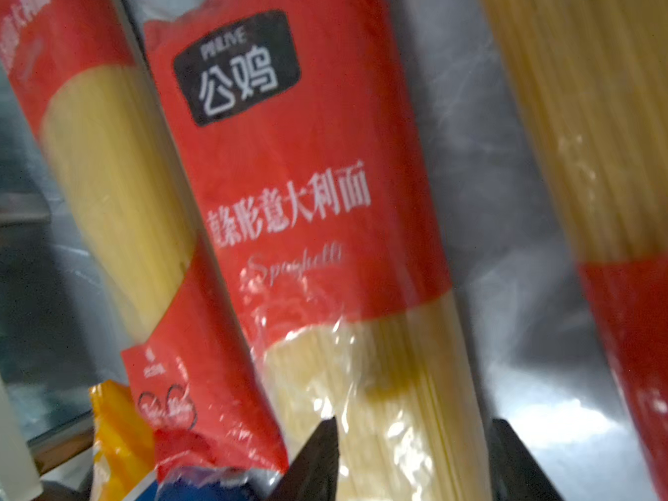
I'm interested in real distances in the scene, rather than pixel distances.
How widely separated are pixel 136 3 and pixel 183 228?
0.11m

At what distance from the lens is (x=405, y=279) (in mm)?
98

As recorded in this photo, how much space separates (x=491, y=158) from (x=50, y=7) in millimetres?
198

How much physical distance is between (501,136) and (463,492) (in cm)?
10.6

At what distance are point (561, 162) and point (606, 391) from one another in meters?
0.07

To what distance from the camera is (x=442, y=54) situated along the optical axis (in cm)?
9.8

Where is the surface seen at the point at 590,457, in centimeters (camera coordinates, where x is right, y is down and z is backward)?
(8.1, 6.2, -9.1)

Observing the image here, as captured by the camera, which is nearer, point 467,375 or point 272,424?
point 467,375

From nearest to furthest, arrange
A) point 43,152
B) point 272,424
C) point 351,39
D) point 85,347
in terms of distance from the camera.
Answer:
point 351,39 → point 272,424 → point 43,152 → point 85,347

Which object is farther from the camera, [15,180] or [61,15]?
[15,180]

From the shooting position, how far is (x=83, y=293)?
300 millimetres

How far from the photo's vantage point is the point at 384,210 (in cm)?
9.8

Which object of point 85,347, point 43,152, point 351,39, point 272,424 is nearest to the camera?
point 351,39

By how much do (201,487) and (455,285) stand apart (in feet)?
0.61

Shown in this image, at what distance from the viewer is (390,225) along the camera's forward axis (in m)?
0.10

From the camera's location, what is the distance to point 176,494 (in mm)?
205

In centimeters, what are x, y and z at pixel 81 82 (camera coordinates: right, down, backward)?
(-10.6, -6.9, -17.4)

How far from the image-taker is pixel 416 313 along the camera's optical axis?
9.8 cm

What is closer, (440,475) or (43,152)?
(440,475)

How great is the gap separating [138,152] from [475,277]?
0.15 meters

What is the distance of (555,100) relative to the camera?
6.6 centimetres

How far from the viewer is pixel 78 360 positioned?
0.34 metres

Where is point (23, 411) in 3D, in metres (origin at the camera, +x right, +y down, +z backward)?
(-0.332, 0.167, -0.465)
